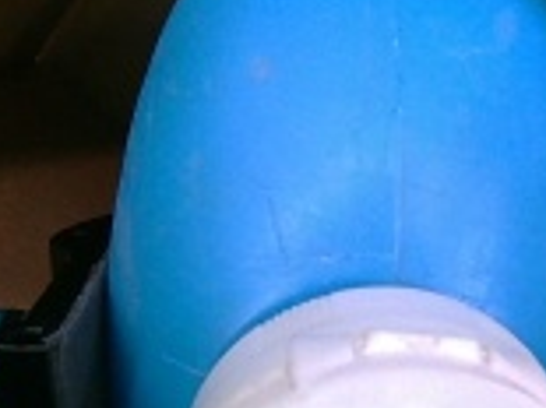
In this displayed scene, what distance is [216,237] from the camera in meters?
0.078

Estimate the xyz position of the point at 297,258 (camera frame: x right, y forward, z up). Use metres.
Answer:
(0.002, 0.075, -0.005)

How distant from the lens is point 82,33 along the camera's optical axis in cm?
23.4

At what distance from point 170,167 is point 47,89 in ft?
0.512

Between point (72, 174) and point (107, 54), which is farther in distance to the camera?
point (107, 54)

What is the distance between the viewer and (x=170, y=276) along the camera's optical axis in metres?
0.081

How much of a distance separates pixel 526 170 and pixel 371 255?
2.0 cm

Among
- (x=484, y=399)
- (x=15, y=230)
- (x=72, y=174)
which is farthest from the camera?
(x=72, y=174)

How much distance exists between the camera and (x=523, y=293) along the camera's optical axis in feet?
0.257

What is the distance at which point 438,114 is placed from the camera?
7.9cm

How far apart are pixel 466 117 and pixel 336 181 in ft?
0.051

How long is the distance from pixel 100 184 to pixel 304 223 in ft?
0.434

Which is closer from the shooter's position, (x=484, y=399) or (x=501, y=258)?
(x=484, y=399)

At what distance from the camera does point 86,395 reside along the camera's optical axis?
82 mm

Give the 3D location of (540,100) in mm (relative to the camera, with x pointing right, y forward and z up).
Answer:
(29, 83, 11)

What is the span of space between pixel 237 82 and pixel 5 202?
9.1 centimetres

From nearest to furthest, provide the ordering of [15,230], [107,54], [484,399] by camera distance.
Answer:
[484,399], [15,230], [107,54]

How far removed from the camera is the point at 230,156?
8.0cm

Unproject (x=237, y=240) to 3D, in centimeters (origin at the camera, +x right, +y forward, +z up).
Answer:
(-0.4, 7.7, -0.4)

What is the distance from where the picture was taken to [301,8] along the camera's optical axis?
0.083 meters

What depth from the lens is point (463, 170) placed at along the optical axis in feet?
0.256

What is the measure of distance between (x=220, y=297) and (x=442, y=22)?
1.46 inches
